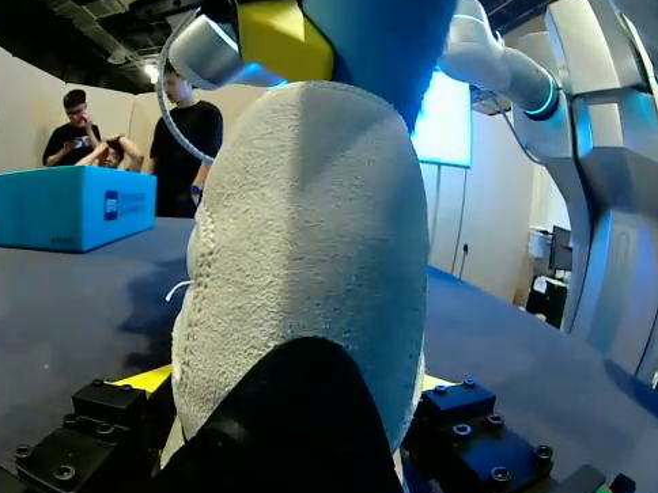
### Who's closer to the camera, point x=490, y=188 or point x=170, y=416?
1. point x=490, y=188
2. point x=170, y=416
2.

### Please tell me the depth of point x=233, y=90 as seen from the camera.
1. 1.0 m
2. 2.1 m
2.

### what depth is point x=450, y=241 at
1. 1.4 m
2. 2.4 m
2.

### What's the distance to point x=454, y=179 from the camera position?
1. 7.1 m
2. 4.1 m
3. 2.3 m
3.

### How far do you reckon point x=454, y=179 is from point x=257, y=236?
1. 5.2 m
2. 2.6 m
2.

